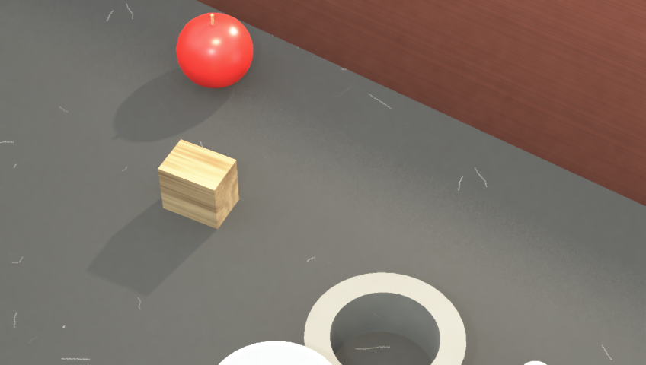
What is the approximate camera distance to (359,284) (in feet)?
3.02

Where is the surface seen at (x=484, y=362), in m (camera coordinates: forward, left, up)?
(0.933, -0.116, -0.130)

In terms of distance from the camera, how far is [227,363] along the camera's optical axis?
0.82m

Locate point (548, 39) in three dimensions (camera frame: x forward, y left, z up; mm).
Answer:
(1470, -256, 163)

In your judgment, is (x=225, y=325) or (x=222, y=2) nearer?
(x=225, y=325)

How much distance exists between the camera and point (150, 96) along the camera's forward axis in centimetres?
111.4

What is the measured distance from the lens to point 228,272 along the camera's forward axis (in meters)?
0.99

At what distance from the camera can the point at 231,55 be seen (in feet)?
3.55

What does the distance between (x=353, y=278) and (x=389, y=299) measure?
0.097 feet

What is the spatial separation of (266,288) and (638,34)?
61.3cm

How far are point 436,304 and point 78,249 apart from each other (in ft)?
0.94

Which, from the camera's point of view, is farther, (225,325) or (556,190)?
(556,190)

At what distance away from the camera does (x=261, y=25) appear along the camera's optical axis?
5.751 feet

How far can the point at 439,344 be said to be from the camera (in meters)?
0.90

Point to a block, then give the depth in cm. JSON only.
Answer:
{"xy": [199, 183], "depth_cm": 98.5}

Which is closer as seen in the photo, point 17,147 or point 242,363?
point 242,363

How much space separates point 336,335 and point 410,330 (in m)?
0.06

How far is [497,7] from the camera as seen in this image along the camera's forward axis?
1485mm
